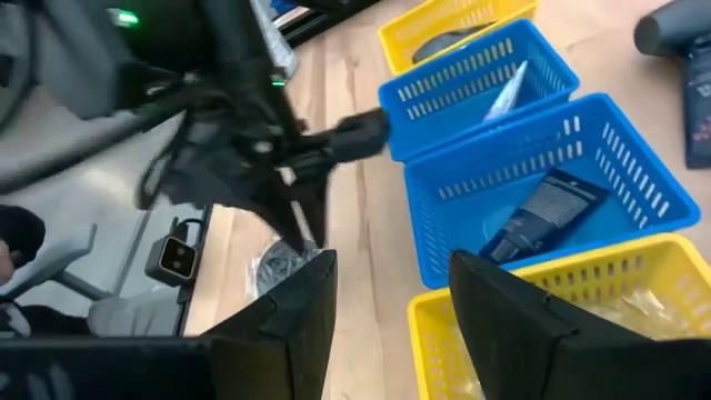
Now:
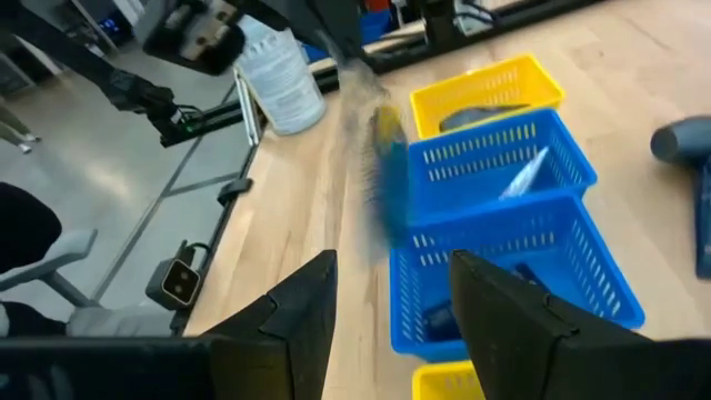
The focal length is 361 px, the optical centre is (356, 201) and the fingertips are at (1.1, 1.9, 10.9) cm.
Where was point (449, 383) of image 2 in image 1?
[444, 308]
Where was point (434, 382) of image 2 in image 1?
[430, 309]
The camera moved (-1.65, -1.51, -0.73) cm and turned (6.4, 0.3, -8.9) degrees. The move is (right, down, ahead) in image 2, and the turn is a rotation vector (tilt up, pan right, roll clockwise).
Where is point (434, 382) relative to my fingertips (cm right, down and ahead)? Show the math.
In image 1: (430, 309)
Lens distortion: small
With the camera's turn undone = (430, 309) rotated by (-6.4, -0.3, 8.9) degrees = (410, 365)
Parallax in x = 410 - 434 = -24 px
Pixels from centre = 410 - 356 = 54 px
Depth = (focal length * move right - pixels from centre * move ahead) / parallax = (361 * (-1.65) - 54 * (-0.73)) / (-24) = (-595.65 - (-39.42)) / (-24) = -556.23 / (-24) = 23.2 cm
Right of the camera ≈ 5.1 cm
Down from the camera ≈ 11.8 cm
Offset = (right, down, depth) - fingertips = (5.1, 11.8, 23.2) - (1.1, 1.9, 10.9) = (4.0, 9.9, 12.3) cm
Between the fingers? no
